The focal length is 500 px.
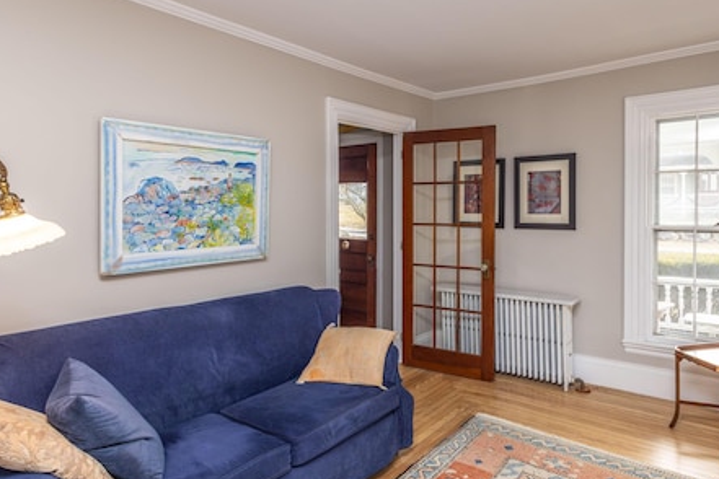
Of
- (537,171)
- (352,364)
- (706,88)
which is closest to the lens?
(352,364)

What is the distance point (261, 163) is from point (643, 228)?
2.73 m

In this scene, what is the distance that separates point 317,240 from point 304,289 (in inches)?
22.2

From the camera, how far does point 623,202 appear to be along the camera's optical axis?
3.61m

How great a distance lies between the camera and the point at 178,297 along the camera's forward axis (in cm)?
281

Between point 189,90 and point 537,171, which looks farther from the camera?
point 537,171

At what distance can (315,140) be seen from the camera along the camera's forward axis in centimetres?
357

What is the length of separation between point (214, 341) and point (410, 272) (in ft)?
7.27

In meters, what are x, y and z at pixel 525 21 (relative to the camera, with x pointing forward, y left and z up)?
(2.85, -0.97, 1.27)

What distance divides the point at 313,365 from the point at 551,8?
7.71ft

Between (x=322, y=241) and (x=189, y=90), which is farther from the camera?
(x=322, y=241)

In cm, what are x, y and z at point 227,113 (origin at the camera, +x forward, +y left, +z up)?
(300, 77, 75)

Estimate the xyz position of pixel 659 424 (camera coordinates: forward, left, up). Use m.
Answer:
(3.10, -1.93, -1.19)

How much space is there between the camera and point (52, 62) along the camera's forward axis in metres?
2.32

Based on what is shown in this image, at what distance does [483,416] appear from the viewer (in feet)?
10.8

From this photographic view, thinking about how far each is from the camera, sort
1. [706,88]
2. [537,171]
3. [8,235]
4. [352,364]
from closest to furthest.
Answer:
[8,235]
[352,364]
[706,88]
[537,171]

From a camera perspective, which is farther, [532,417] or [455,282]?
[455,282]

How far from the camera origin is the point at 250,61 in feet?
10.3

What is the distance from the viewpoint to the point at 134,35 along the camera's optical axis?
260cm

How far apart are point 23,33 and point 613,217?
12.2 ft

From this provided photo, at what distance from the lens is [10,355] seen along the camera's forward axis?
1956mm

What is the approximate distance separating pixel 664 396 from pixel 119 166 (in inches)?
150

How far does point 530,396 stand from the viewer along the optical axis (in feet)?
11.9
